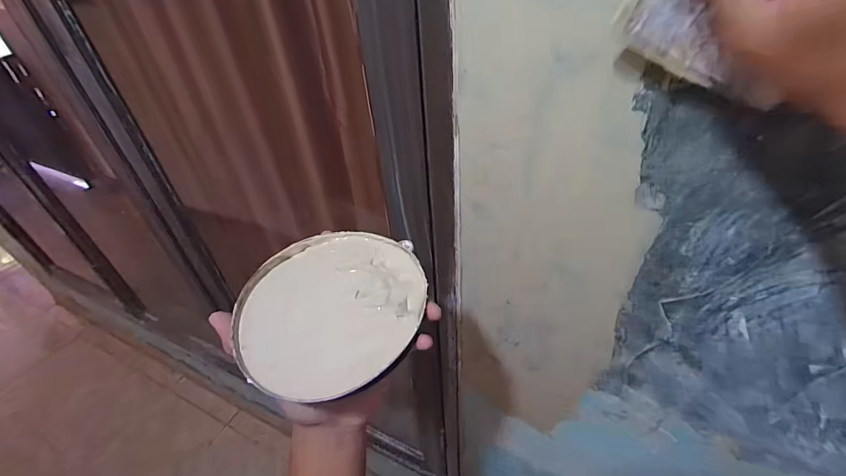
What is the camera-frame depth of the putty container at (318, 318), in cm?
30.8
